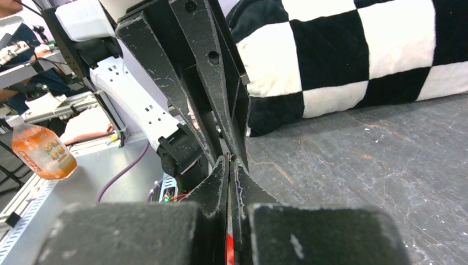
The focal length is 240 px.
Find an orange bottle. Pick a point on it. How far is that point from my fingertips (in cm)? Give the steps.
Where the fingertips would meet: at (230, 160), depth ≈ 15.0 cm
Orange bottle: at (38, 147), depth ≈ 61.8 cm
Ahead = object depth - fingertip depth = 61.8 - 15.0 = 46.8 cm
Right of the fingertips ≈ -50.7 cm
Down from the fingertips ≈ 2.1 cm
Total distance = √(ahead² + right² + down²) = √(46.8² + (-50.7)² + 2.1²) = 69.0 cm
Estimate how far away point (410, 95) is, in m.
0.58
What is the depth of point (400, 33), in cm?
50.1
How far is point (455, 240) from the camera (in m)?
0.34
